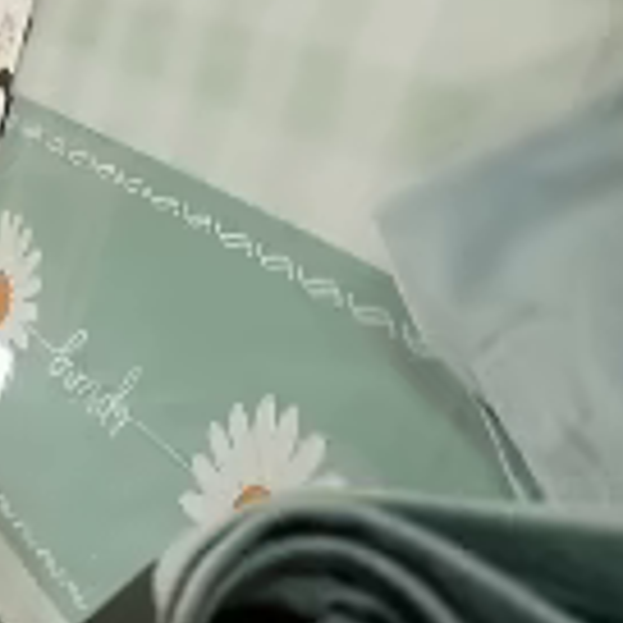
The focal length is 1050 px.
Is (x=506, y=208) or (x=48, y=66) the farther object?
(x=48, y=66)

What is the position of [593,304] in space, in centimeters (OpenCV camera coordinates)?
(9.3, -0.2, 36.5)

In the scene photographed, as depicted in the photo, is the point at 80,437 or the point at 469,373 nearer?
the point at 469,373

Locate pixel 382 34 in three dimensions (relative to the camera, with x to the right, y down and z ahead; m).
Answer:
(0.029, -0.117, 0.461)

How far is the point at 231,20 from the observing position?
54.0 centimetres

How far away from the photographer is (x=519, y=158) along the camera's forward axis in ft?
1.29

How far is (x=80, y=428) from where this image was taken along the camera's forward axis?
1.926 ft

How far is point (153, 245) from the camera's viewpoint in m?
0.56

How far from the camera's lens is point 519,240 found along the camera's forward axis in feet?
1.28

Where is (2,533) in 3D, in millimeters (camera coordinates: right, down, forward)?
(-192, 139, 632)

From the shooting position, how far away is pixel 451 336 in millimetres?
404

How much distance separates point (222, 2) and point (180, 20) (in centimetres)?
3.5

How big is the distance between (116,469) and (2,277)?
0.651 ft

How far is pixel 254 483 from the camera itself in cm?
47.6

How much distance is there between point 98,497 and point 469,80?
11.62 inches

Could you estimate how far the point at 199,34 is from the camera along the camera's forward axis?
1.837ft

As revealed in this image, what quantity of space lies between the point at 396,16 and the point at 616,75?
0.375ft

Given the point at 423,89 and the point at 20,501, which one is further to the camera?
the point at 20,501

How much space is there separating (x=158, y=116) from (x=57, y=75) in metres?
0.13

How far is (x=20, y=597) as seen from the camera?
0.59 metres

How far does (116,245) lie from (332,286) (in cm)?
17.8
